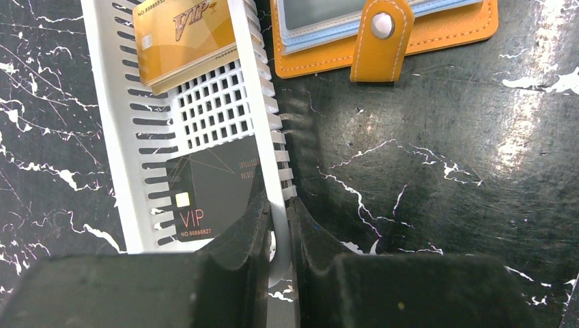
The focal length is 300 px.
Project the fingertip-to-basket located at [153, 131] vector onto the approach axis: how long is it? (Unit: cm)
6.2 centimetres
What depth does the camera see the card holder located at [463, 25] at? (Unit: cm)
12.6 centimetres
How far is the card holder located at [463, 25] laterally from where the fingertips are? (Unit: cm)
right: 8.0 centimetres
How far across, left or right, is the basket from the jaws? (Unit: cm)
left: 8.5 centimetres
